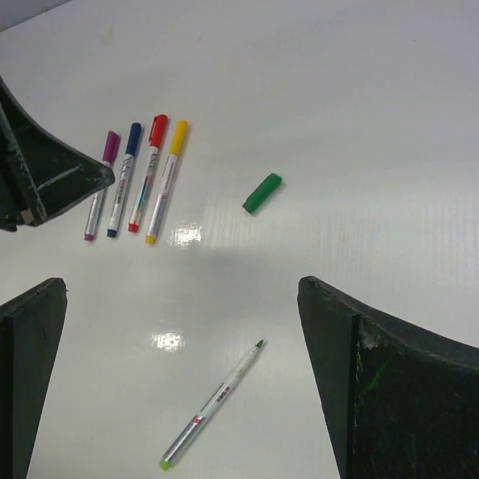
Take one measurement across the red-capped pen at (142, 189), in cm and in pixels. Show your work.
Real size ≈ 14.0 cm
Opposite edges: (133, 231), (161, 114)
Size in the image = √((161 − 133)² + (231 − 114)²) = 120 px
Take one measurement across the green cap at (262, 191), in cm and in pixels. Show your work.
Real size ≈ 4.1 cm
Opposite edges: (247, 208), (278, 175)
Size in the image = √((278 − 247)² + (208 − 175)²) = 45 px
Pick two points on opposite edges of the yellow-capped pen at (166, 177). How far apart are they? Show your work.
Real size ≈ 14.2 cm
Opposite edges: (148, 243), (183, 120)
Size in the image = √((183 − 148)² + (243 − 120)²) = 128 px
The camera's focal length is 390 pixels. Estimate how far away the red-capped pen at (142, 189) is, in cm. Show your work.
Distance = focal length × real size ÷ size in the image = 390 × 14.0 ÷ 120 = 45.5 cm
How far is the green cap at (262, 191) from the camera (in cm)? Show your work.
Distance = focal length × real size ÷ size in the image = 390 × 4.1 ÷ 45 = 35.5 cm
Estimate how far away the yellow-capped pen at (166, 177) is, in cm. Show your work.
Distance = focal length × real size ÷ size in the image = 390 × 14.2 ÷ 128 = 43.3 cm
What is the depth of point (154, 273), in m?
0.39
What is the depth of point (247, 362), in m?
0.32
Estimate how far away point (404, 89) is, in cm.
32.5
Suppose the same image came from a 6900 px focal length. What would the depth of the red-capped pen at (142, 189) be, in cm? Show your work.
Distance = focal length × real size ÷ size in the image = 6900 × 14.0 ÷ 120 = 805.0 cm
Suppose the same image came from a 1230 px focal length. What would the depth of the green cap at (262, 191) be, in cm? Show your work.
Distance = focal length × real size ÷ size in the image = 1230 × 4.1 ÷ 45 = 112.1 cm
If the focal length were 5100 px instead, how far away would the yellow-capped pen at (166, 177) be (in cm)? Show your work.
Distance = focal length × real size ÷ size in the image = 5100 × 14.2 ÷ 128 = 565.8 cm
